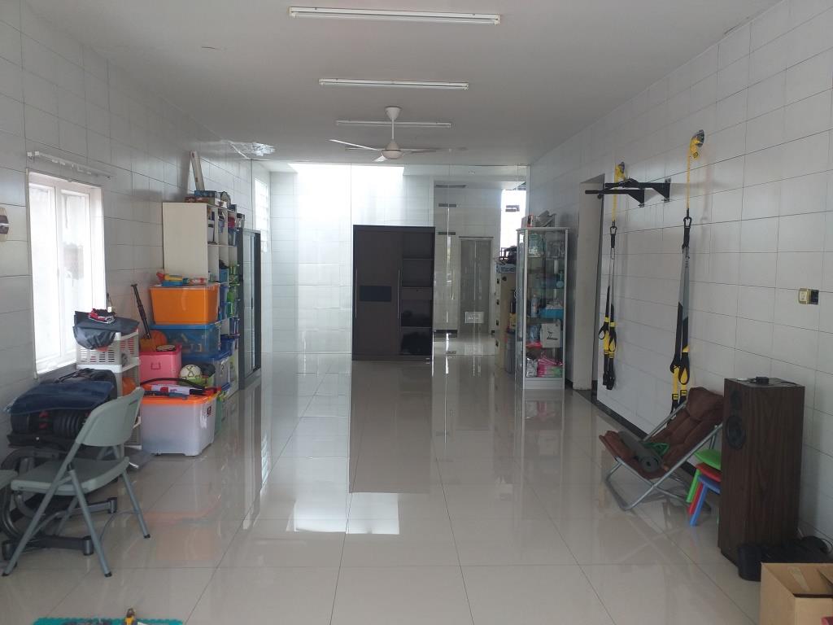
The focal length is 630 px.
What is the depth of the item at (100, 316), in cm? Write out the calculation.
Opposite edges: (87, 313), (115, 320)
Physical span ≈ 20.0 cm
Apparent span = sqrt((115 - 87)^2 + (320 - 313)^2) = 29 px
Distance from the camera = focal length * physical span / apparent span = 630 * 20.0 / 29 = 434.5 cm
